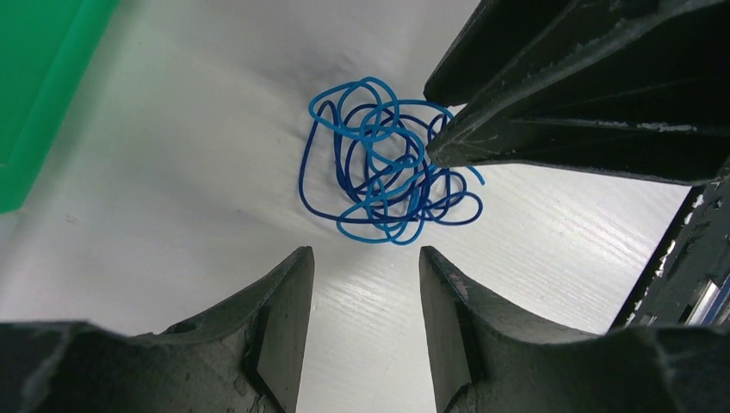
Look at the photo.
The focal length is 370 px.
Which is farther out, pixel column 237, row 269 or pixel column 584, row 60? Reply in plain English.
Pixel column 237, row 269, I'd say.
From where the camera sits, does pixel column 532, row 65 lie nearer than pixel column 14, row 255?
yes
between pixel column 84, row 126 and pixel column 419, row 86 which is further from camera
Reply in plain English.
Farther: pixel column 419, row 86
